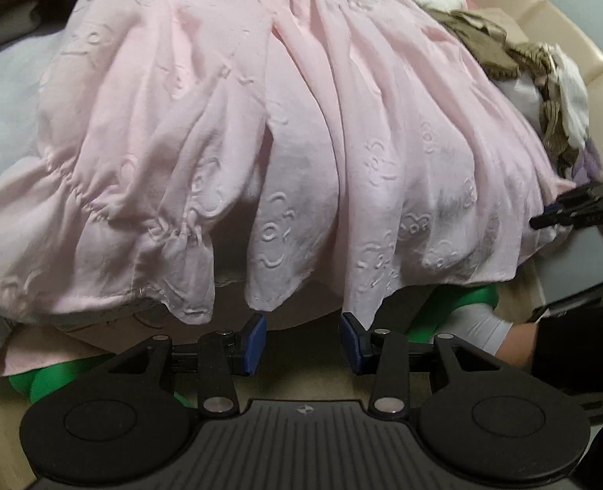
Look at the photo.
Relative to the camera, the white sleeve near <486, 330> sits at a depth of 0.370 m.
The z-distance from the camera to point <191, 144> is 0.107 m.
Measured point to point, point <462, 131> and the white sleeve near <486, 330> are 0.306 m apart.
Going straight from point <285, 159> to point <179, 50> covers 0.088 m.
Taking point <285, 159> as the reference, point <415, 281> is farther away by 0.129 m.
